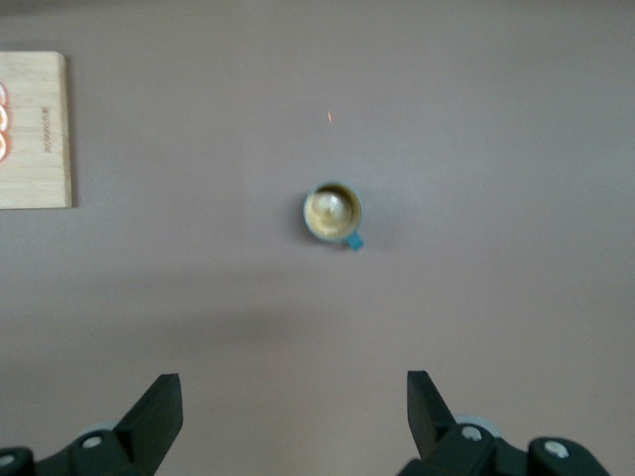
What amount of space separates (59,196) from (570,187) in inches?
32.17

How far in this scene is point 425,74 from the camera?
23.84 inches

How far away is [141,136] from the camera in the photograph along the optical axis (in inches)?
23.83

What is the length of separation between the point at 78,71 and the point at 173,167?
0.683 ft

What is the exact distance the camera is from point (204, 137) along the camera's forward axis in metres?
0.607

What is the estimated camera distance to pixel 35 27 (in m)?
0.593

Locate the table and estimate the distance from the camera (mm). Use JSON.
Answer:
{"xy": [296, 396], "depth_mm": 635}

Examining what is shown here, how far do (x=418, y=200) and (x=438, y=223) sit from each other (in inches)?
1.94

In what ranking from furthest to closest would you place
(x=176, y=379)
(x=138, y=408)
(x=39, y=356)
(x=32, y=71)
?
(x=39, y=356)
(x=32, y=71)
(x=176, y=379)
(x=138, y=408)

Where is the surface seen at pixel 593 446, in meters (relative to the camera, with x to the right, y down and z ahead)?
(0.465, 0.352, 0.647)

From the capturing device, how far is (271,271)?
622mm

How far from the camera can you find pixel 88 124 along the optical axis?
1.977 ft

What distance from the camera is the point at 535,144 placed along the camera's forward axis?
61.4cm

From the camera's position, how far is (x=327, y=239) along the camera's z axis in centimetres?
60.4

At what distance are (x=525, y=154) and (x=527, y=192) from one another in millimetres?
62

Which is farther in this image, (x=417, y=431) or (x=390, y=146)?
(x=390, y=146)

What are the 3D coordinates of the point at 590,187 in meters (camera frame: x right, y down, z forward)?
(0.442, -0.084, 0.620)

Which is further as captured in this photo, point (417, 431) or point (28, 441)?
point (28, 441)
